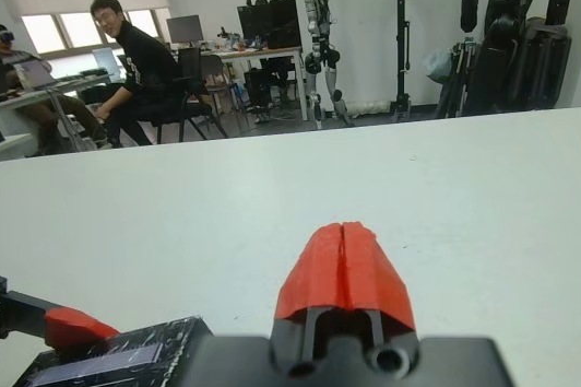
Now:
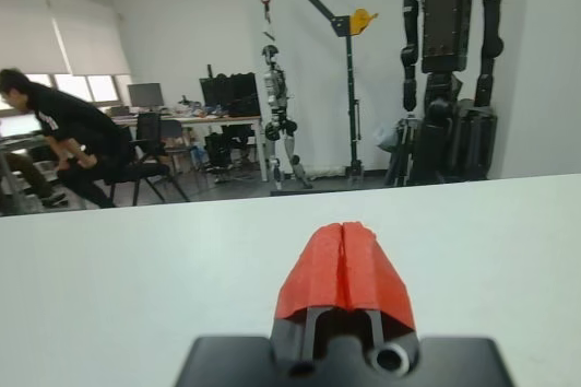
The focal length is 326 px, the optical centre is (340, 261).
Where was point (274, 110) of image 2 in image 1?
[315, 39]
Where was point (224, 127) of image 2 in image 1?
[263, 61]
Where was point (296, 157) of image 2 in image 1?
[338, 93]
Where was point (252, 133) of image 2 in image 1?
[292, 67]
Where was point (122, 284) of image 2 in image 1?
[171, 219]
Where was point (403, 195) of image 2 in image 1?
[455, 127]
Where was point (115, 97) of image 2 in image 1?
[155, 34]
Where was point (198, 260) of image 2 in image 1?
[239, 197]
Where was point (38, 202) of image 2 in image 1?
[93, 145]
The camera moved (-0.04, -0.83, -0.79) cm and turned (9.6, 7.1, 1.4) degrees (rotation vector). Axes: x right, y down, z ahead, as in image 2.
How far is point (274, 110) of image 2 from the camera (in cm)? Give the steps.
In image 1: (315, 39)
Lens distortion: small
Corrected for the turn = (315, 39) rotated by (-9.6, -7.1, -1.4) degrees = (273, 110)
Disparity in x = 273 - 274 = -1 px, too small to triangulate
Depth by eye ~ 232.8 cm
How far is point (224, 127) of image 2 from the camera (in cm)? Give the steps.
In image 1: (263, 61)
Lens distortion: small
Corrected for the turn = (263, 61) rotated by (-9.6, -7.1, -1.4) degrees = (223, 126)
Disparity in x = 223 - 224 = -1 px, too small to triangulate
Depth by eye ~ 298.5 cm
